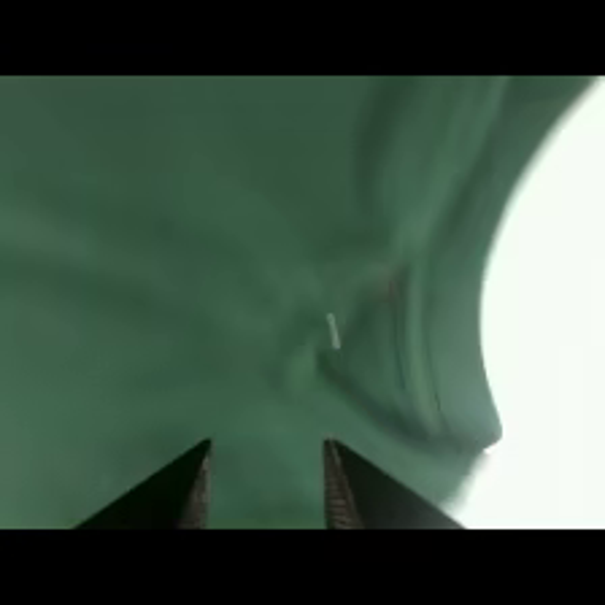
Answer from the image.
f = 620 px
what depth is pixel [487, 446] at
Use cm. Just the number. 26.7
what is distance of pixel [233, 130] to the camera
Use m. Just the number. 0.214
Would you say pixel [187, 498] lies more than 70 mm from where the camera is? yes
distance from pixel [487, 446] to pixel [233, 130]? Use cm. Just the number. 16.8
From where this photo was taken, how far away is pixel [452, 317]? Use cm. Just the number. 23.6
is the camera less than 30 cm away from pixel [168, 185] yes
